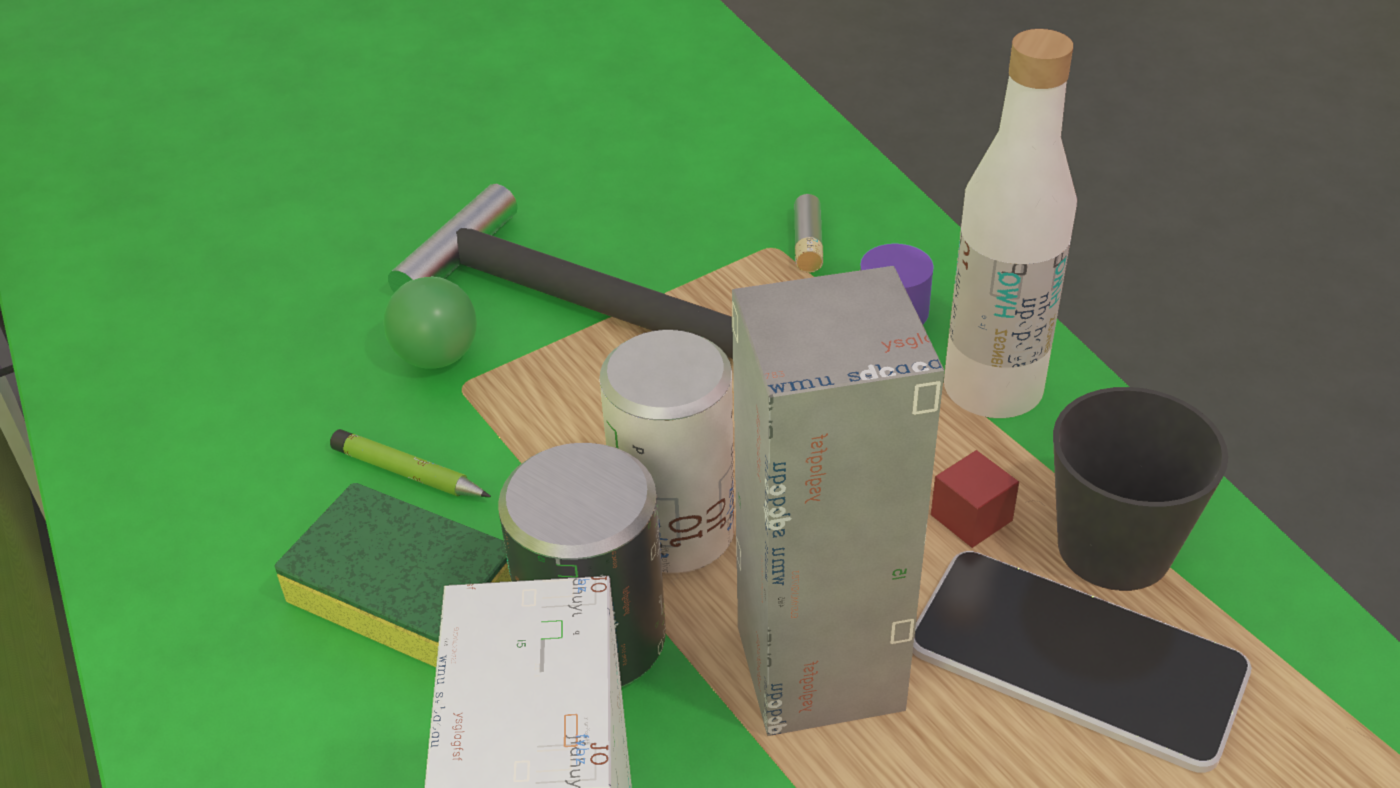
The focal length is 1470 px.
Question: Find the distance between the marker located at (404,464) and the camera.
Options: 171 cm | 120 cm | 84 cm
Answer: 84 cm

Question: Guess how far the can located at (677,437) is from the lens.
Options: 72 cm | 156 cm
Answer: 72 cm

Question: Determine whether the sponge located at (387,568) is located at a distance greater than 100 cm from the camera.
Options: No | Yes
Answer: No

